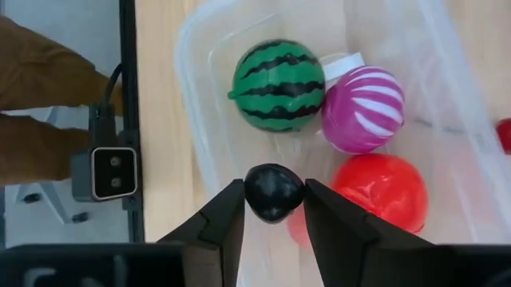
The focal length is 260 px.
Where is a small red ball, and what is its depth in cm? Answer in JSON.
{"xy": [505, 123], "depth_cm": 15.3}
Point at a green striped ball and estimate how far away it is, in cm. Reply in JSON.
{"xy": [277, 94], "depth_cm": 14.9}
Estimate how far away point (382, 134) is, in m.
0.14
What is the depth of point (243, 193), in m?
0.09
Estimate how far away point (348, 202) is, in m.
0.08
